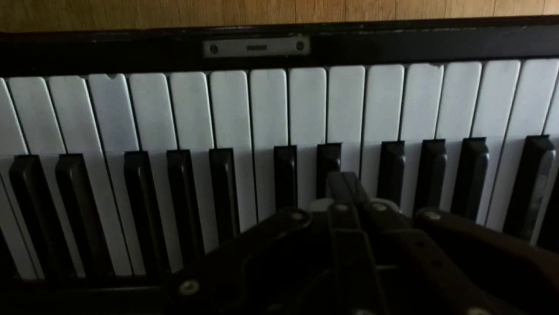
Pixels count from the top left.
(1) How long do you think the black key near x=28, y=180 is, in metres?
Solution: 0.10m.
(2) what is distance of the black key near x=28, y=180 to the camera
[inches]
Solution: 8in.
